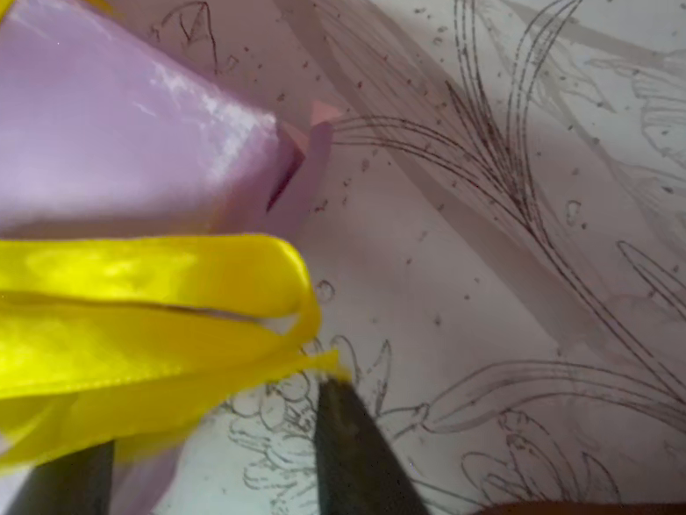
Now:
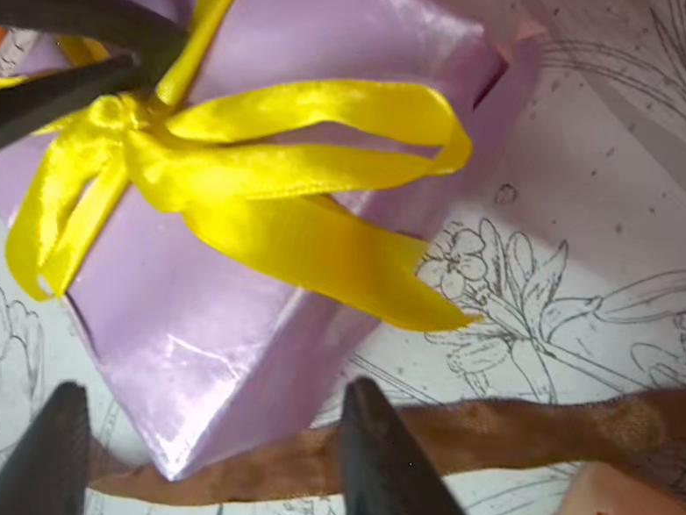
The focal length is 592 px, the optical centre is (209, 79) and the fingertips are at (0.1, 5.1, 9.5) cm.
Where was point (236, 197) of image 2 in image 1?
[12, 389]
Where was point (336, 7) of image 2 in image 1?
[97, 92]
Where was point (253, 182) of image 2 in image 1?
[39, 365]
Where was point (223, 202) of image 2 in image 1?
out of view
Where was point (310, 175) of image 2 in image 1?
[123, 356]
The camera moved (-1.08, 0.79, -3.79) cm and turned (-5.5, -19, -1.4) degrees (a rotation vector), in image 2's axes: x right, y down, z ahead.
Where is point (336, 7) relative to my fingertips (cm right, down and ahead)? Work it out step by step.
Match in image 1: (97, 92)
Lens distortion: small, but non-square pixels can throw off triangulation
Depth ~ 15.1 cm
Right of the camera = (x - centre x) * depth / focal length = (336 - 209) * 15.1 / 592 = 3.2 cm
Down from the camera = (y - centre y) * depth / focal length = (7 - 79) * 15.1 / 592 = -1.8 cm
From the fingertips = (right, down, depth) - fingertips = (3.2, -1.8, 15.1) - (0.1, 5.1, 9.5) = (3.1, -6.9, 5.6) cm
Between the fingers? no
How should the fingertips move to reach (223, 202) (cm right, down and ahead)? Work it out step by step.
Match in image 1: out of view, so can't triangulate
Depth ~ 14.5 cm
Right of the camera ~ 0.3 cm
Down from the camera ~ 2.8 cm
From the fingertips = (right, down, depth) - fingertips = (0.3, 2.8, 14.5) - (0.1, 5.1, 9.5) = (0.2, -2.3, 5.0) cm
Between the fingers? no
